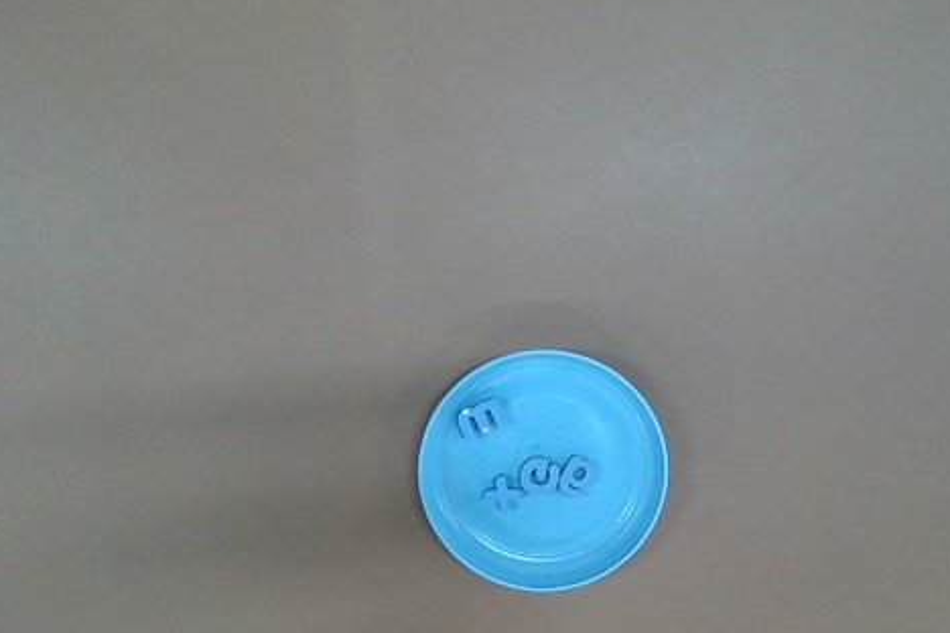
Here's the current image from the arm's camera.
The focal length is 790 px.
The blue plate has a depth from the camera of 0.64 meters.
Edge to edge, the blue plate spans 0.20 meters.
